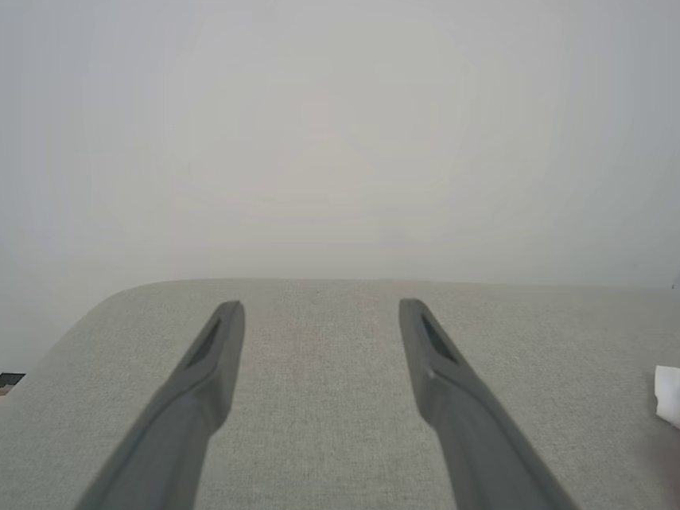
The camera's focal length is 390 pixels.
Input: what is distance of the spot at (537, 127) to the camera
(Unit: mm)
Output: approx. 527 mm
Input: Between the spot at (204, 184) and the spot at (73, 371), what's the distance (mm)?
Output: approx. 298 mm
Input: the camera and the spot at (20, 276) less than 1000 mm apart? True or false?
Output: true
